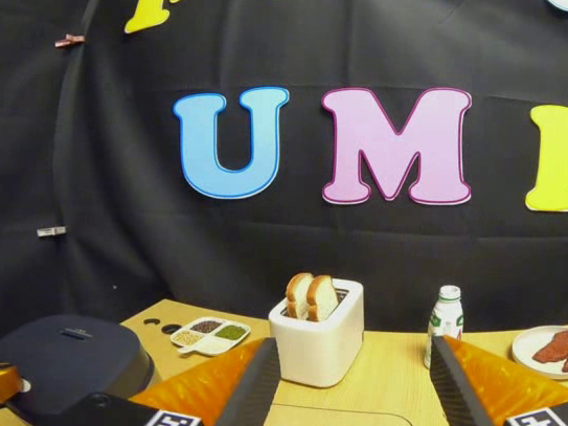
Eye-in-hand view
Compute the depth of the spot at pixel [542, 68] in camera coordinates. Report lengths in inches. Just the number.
24.8
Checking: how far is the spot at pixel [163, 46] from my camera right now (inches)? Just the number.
34.0
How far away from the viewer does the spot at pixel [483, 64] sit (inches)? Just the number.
26.6
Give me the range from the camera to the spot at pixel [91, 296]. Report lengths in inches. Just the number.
38.5
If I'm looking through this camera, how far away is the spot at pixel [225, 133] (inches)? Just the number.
33.8
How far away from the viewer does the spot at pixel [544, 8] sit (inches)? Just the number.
22.9
